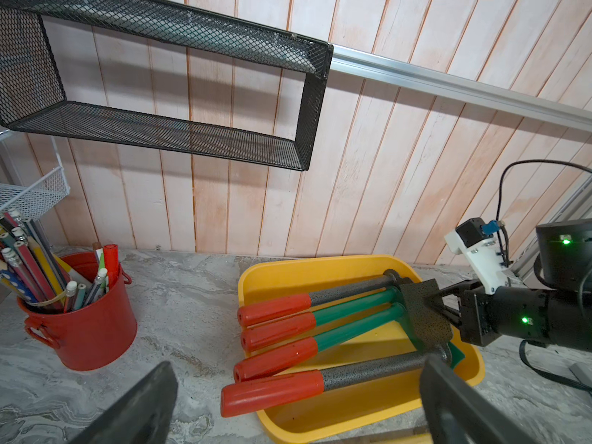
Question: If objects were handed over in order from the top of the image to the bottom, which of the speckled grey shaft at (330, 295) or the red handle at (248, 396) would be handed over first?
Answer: the speckled grey shaft

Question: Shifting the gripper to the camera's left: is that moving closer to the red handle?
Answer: yes

